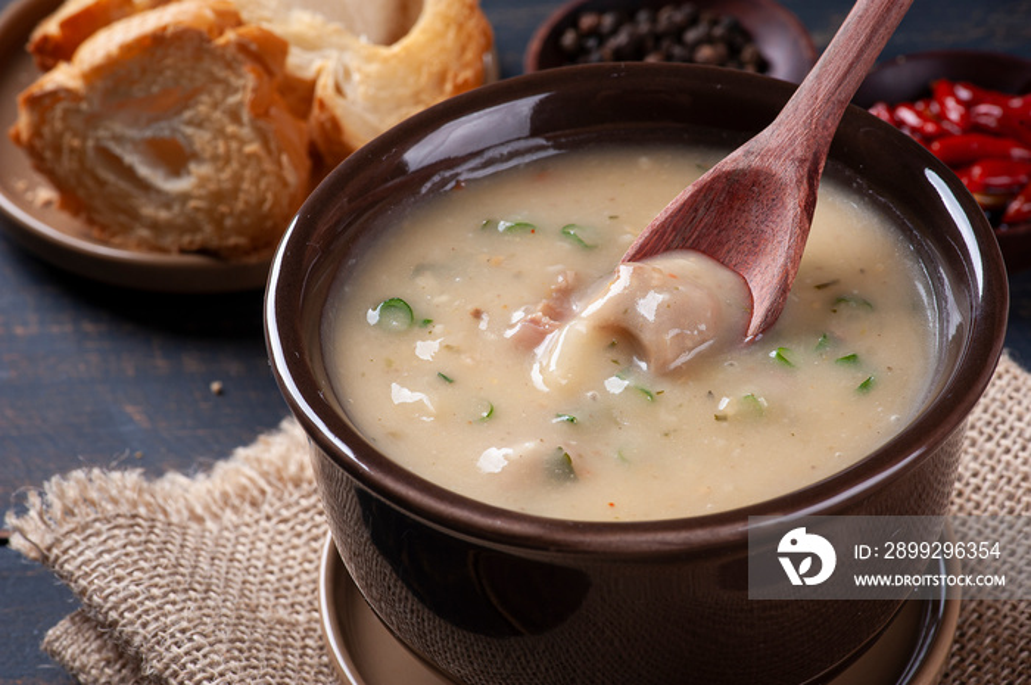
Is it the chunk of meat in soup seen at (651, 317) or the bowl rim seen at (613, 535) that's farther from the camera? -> chunk of meat in soup
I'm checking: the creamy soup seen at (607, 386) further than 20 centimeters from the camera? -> Yes.
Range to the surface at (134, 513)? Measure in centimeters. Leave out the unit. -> 43.4
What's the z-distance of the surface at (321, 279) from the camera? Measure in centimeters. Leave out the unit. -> 39.8
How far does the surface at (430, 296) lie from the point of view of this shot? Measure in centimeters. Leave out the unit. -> 40.4
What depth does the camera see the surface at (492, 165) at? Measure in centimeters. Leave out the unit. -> 43.4
